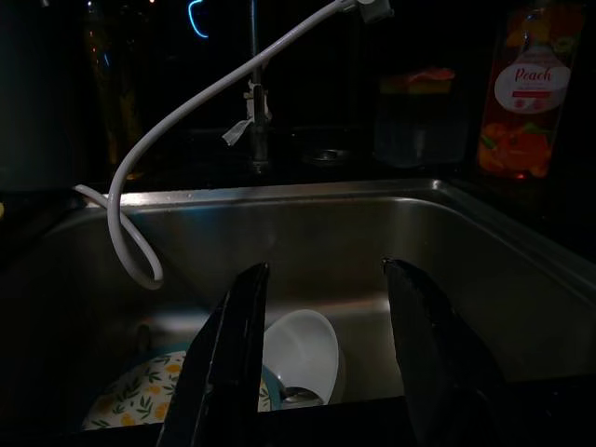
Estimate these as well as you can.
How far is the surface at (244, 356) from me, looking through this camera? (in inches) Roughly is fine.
3
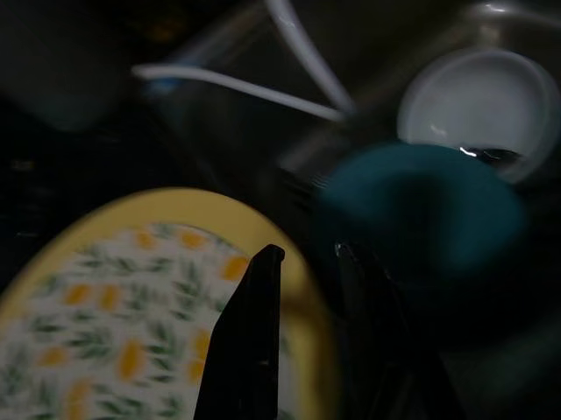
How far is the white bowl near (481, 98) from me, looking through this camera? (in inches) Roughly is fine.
16
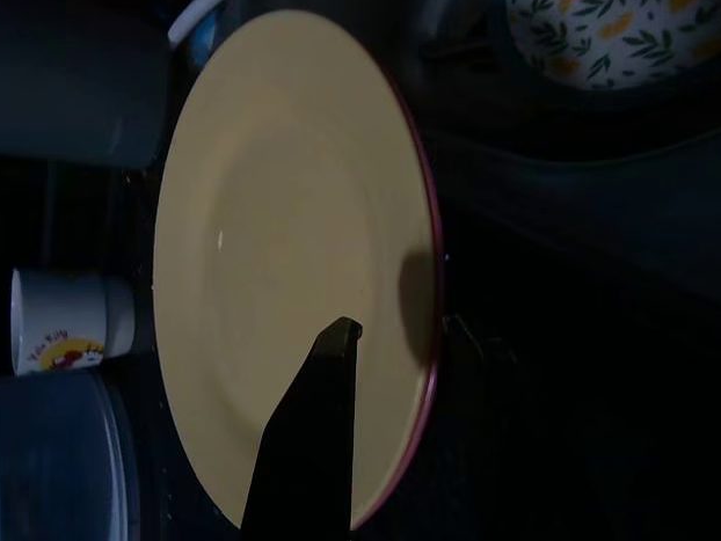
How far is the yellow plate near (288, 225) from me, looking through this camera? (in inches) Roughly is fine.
7
